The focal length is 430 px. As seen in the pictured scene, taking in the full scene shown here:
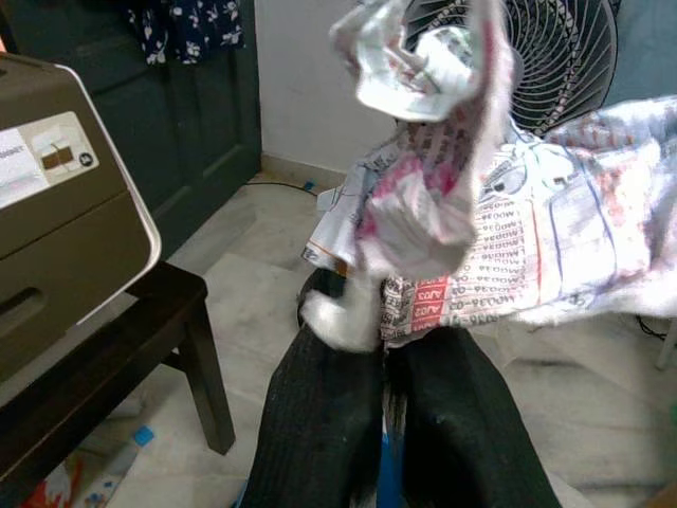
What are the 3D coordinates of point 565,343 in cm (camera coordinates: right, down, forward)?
(54.8, 22.5, 103.6)

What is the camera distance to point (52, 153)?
351 mm

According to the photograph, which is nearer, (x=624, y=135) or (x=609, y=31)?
(x=624, y=135)

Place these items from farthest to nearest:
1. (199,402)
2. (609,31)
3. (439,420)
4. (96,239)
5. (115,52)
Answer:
1. (115,52)
2. (199,402)
3. (609,31)
4. (96,239)
5. (439,420)

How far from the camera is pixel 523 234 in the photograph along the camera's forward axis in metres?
0.065

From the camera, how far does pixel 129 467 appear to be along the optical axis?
78.4 centimetres

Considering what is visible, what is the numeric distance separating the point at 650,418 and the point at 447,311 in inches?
43.39

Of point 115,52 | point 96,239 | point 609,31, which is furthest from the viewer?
point 115,52

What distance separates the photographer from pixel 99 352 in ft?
1.563

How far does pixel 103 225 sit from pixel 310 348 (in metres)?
0.392

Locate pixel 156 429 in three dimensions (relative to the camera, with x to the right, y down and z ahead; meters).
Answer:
(-0.354, 0.349, 0.840)

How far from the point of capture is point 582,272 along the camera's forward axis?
0.064 m

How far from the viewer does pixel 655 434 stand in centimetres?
87.6

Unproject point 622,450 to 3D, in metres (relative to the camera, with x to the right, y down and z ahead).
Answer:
(0.563, 0.395, 0.852)

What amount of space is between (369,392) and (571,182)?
4.6 centimetres

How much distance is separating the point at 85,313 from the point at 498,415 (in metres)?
0.411

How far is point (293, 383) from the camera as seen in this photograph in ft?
0.208

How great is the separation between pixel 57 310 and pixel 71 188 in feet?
0.339

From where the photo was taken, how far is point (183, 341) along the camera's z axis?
1.959 ft

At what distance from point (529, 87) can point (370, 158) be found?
0.511 metres

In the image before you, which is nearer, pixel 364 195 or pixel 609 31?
pixel 364 195

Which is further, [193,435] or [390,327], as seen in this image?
[193,435]

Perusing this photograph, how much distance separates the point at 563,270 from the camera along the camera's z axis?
0.064 m
